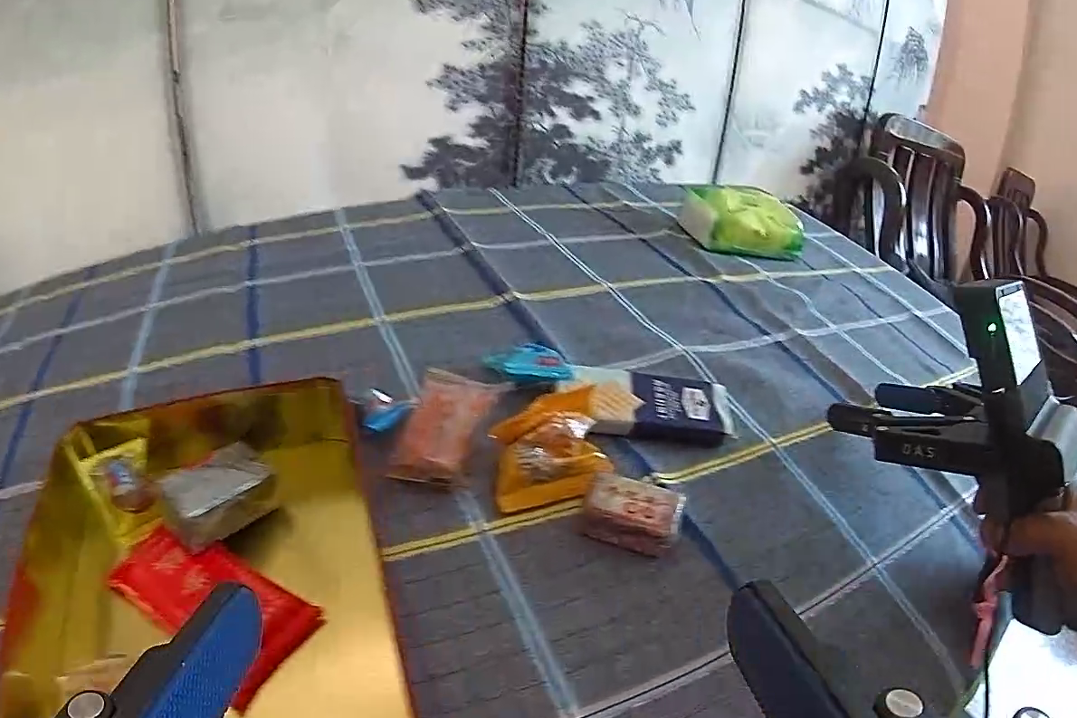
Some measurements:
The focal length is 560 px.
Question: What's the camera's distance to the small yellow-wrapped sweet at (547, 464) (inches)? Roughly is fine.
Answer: 12 inches

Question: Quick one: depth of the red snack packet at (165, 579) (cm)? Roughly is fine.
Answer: 23 centimeters

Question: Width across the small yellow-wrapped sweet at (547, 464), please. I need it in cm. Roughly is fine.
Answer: 6 centimeters

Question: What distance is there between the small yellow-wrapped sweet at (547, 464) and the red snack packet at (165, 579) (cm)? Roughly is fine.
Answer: 20 centimeters

